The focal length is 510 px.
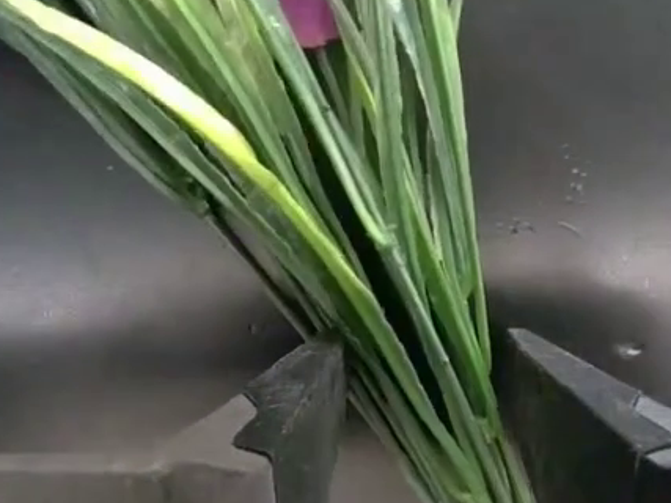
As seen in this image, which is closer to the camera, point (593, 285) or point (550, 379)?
point (550, 379)

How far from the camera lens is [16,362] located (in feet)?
0.358

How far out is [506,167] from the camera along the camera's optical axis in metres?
0.102

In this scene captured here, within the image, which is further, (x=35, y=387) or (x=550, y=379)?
(x=35, y=387)

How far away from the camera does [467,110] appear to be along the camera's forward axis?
10.2cm

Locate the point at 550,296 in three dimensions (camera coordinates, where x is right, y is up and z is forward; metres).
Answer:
(0.045, -0.009, 0.103)

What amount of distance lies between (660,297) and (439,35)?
0.233 feet

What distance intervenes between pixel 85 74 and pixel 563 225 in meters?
0.098

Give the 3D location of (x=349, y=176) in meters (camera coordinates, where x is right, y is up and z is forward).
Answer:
(0.003, 0.014, 0.094)

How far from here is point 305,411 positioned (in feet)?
0.229

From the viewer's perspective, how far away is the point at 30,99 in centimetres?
10.6

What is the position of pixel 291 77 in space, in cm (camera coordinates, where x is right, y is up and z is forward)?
(-0.8, 3.1, 9.4)

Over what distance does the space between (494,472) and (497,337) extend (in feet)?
0.088

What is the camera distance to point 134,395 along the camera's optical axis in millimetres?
108

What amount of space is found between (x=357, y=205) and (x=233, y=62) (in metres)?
0.034

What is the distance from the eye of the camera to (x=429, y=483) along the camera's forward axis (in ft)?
0.337

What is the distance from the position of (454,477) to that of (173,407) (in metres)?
0.060

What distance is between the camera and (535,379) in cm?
8.3

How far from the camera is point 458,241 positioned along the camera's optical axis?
0.097 m

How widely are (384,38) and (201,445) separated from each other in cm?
7.2

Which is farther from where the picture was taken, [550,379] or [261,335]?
[261,335]
